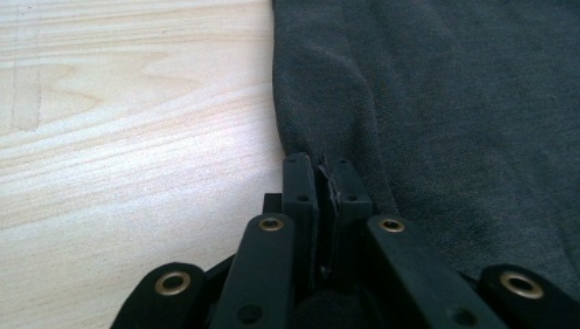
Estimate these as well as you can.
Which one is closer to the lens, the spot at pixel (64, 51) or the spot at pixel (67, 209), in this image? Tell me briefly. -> The spot at pixel (67, 209), it seems.
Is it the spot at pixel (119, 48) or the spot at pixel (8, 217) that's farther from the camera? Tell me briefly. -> The spot at pixel (119, 48) is the more distant one.
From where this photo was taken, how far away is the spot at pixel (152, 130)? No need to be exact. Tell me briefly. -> That's 5 inches.
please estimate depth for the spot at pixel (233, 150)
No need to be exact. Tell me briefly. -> Roughly 5 inches from the viewpoint.
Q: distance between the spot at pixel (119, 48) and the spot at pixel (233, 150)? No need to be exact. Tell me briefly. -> I get 3 inches.
